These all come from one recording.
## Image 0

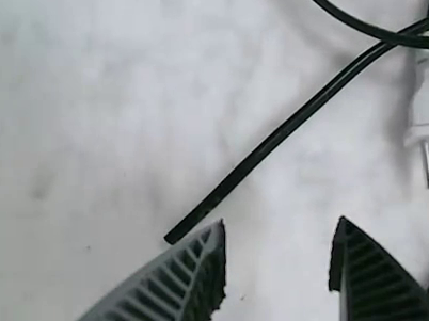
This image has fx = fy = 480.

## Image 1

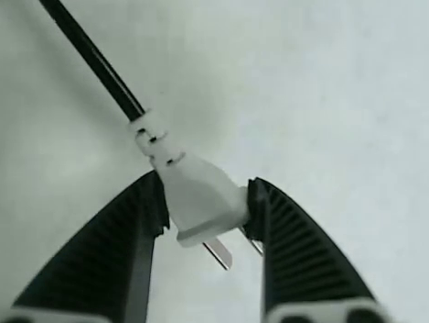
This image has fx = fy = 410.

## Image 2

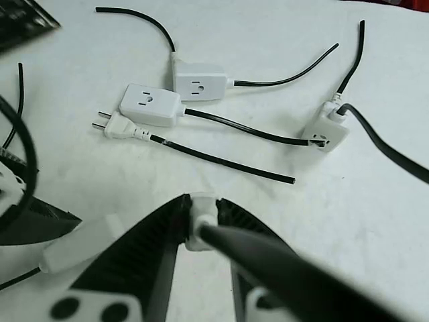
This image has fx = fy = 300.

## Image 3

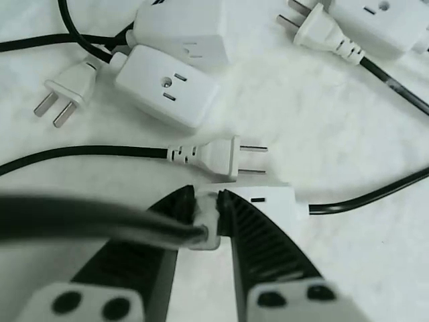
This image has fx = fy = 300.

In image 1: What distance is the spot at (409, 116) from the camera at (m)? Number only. 0.142
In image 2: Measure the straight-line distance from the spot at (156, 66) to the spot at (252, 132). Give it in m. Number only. 0.122
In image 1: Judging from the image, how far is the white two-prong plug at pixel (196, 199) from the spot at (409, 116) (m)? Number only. 0.078
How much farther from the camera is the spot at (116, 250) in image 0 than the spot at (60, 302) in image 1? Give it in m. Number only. 0.071
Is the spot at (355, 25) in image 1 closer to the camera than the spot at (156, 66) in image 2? Yep
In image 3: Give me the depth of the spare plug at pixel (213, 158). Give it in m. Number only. 0.161
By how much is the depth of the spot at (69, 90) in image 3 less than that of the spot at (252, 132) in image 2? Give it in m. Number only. 0.112
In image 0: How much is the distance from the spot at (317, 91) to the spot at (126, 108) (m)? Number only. 0.061
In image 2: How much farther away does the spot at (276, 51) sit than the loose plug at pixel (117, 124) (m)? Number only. 0.069
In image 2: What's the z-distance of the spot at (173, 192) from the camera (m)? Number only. 0.253
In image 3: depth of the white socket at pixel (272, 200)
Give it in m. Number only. 0.154
